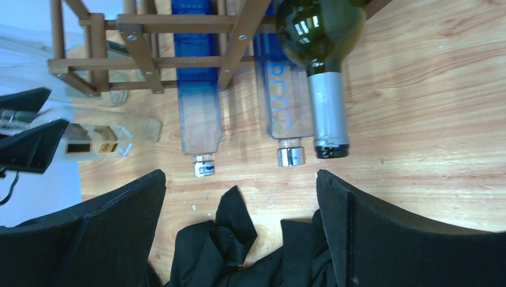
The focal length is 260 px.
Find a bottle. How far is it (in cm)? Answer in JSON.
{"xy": [102, 134], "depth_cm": 56.7}
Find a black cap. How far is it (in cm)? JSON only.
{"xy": [326, 152], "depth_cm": 20.4}
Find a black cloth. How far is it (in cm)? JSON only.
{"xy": [213, 243], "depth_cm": 43.4}
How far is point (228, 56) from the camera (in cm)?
30.6
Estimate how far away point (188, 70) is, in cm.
38.0
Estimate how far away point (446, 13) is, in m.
0.292
